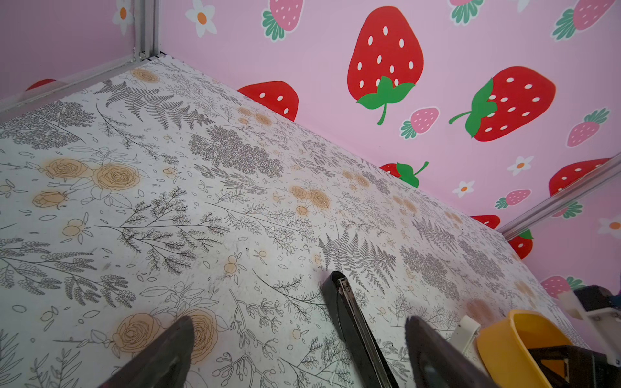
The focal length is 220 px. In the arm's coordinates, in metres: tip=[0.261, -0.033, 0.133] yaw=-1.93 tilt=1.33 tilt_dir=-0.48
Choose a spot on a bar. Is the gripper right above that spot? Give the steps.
Bar: pixel (353, 329)
Spot straight below the gripper: below the image
Gap right in the image ≈ 0.113 m
Gap up in the image ≈ 0.051 m
Image right, in the arm's axes = (cos(yaw), sin(yaw)) = (cos(-1.93), sin(-1.93)) = (-0.352, -0.936)
Image up, in the arm's axes = (-sin(yaw), cos(yaw)) = (0.936, -0.352)
Move = gap right · image right + gap up · image up = 0.113 · (-0.352, -0.936) + 0.051 · (0.936, -0.352) = (0.008, -0.124) m
Goal = tip + move = (0.261, -0.033) + (0.008, -0.124) = (0.269, -0.157) m
Length of the move = √(0.008² + (-0.124)²) = 0.124 m
Lined up (within 0.02 m)? 0.124 ≥ 0.02, so no
